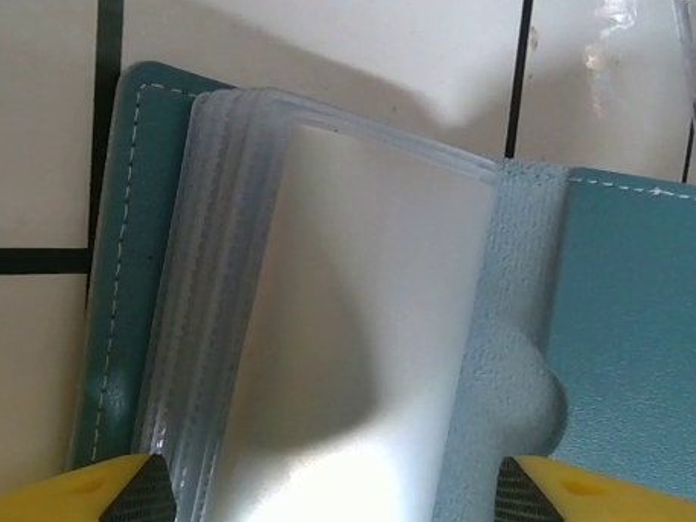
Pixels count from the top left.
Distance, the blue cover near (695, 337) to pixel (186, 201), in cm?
They're about 8.9 centimeters apart.
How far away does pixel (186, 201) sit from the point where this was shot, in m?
Pixel (186, 201) sits about 0.089 meters away.
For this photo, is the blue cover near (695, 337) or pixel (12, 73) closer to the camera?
Looks like pixel (12, 73).
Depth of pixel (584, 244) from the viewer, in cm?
Roughly 11.4 centimeters.
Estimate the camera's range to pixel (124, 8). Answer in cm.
Estimated at 9.1 centimeters.
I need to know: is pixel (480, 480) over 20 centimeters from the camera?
No.
